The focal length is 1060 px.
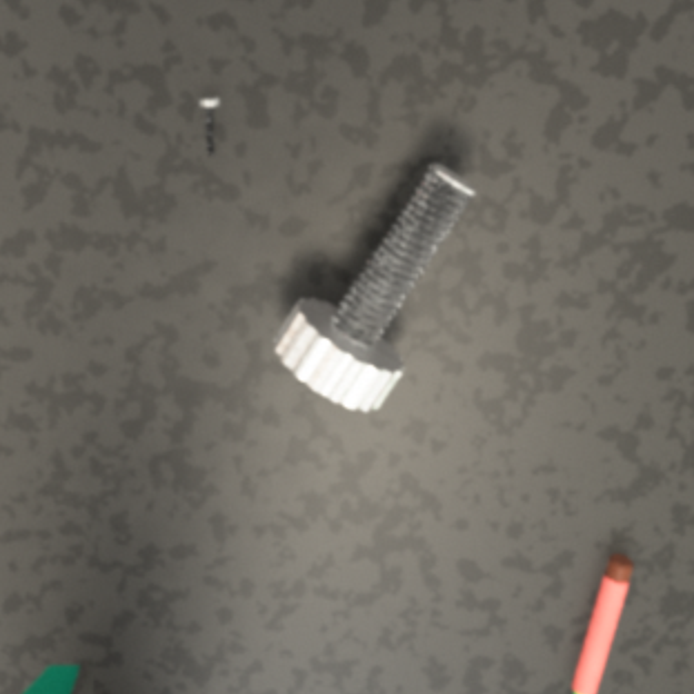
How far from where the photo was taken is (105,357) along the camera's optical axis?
43.0 cm

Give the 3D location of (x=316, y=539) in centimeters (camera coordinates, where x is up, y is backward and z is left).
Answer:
(-8.3, -46.1, 1.3)

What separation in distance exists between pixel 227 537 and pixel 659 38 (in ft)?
0.876

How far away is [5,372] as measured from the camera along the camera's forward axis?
0.432m

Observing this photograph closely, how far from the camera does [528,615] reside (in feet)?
1.562

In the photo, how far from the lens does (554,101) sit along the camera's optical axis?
0.393 metres

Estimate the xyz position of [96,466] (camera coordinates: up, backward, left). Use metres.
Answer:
(-0.050, -0.448, 0.106)

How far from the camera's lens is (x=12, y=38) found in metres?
0.383

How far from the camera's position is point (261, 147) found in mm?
399

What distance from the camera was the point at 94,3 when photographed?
37.9cm

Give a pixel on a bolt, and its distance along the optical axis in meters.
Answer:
(350, 336), 0.393 meters

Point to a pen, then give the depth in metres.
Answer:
[601,630], 0.467 metres

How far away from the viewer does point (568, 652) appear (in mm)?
484
